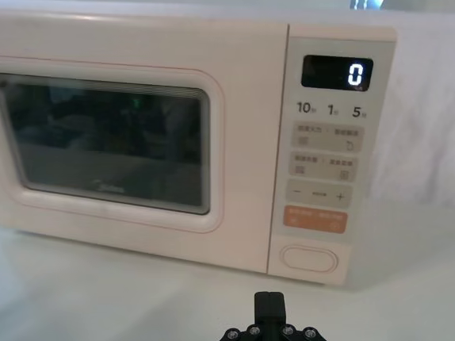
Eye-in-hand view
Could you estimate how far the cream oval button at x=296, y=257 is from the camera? The cream oval button at x=296, y=257 is at a depth of 315mm.
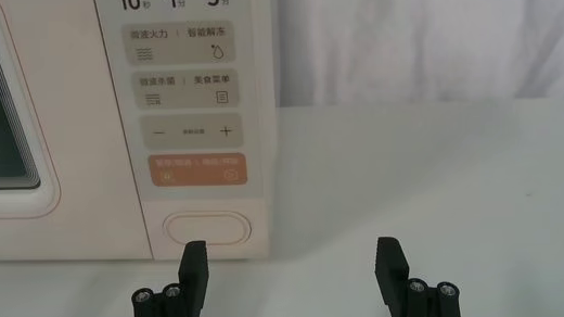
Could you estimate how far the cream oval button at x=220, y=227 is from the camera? The cream oval button at x=220, y=227 is at a depth of 278mm.
